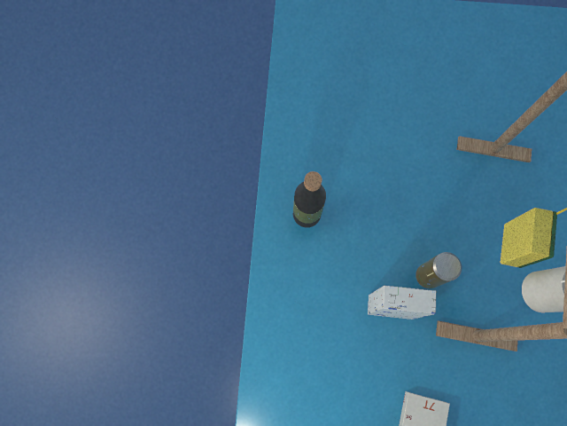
The estimated distance from the box at <401, 303> to the bottle at <309, 201> is 24.1 cm.
The camera's distance to the can at <438, 270> comes out to 93.5 cm.
The distance between the lens and the spot at <319, 311> is 104.8 cm.
Between the sponge at <529, 238> and the bottle at <309, 201>, the one closer to the camera is the sponge.
The real-world distance between the can at <438, 270> and the sponge at <529, 238> is approximately 18.5 cm.
Out of the spot at <549, 329> and the spot at <411, 297>, closest to the camera is the spot at <549, 329>.
From the look of it, the box at <401, 303> is 88.7 cm from the camera.
The spot at <422, 423> sits 97.0 cm from the camera.
